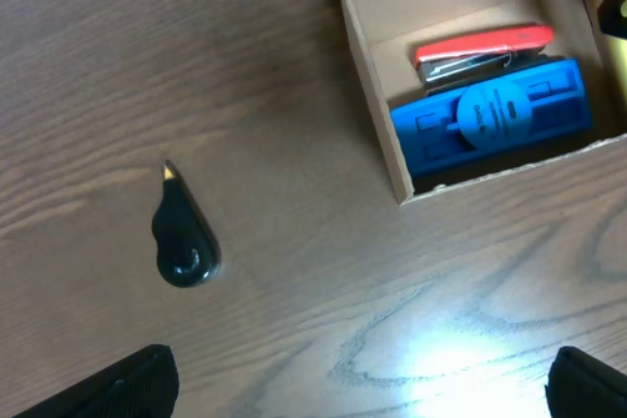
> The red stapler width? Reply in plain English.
Around 1.0 inches across.
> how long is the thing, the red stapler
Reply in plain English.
That's around 4.0 inches.
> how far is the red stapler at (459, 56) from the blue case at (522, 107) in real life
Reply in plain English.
My estimate is 2.4 inches.
